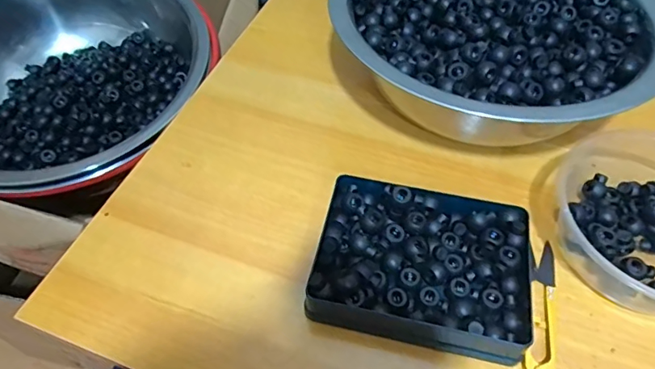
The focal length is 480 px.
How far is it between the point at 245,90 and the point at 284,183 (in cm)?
12.6

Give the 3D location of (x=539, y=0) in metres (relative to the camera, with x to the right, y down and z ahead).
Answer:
(0.196, -0.171, 0.440)

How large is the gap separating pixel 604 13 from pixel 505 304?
0.266m

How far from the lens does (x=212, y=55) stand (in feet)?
1.799

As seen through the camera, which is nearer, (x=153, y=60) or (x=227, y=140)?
(x=227, y=140)

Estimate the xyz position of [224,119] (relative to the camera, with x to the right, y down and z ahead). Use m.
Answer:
(-0.098, -0.062, 0.456)

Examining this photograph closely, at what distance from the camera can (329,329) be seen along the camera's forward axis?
0.336m

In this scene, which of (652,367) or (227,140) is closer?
(652,367)

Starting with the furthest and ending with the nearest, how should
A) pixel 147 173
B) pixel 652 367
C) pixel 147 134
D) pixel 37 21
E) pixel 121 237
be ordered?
1. pixel 37 21
2. pixel 147 134
3. pixel 147 173
4. pixel 121 237
5. pixel 652 367

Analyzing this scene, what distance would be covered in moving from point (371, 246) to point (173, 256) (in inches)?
5.97

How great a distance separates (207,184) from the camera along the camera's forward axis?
41.2cm

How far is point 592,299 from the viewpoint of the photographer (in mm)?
349

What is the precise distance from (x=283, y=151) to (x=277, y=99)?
0.068 meters

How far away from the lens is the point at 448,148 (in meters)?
0.438

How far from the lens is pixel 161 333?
1.093 ft

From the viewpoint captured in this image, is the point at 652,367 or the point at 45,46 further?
the point at 45,46

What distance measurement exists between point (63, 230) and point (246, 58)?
0.246 m

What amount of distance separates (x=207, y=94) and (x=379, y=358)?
297 mm

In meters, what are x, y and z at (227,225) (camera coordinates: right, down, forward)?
(-0.081, 0.033, 0.390)

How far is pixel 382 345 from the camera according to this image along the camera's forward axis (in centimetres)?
33.1

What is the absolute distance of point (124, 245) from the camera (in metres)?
0.374

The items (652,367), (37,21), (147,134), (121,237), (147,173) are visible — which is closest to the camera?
(652,367)

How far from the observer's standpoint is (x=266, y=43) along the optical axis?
52.5 cm
